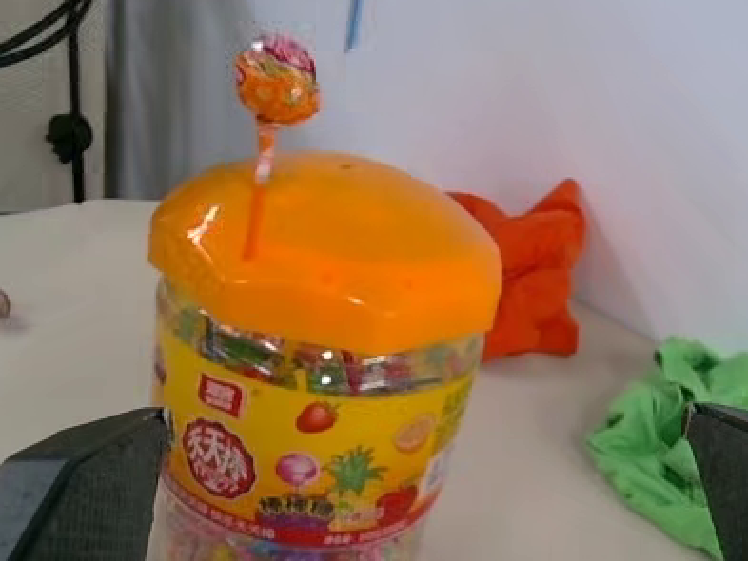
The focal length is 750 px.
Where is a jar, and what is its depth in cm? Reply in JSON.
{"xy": [316, 358], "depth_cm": 27.9}
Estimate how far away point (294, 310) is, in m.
0.27
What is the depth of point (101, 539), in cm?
7.7
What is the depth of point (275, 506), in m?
0.31
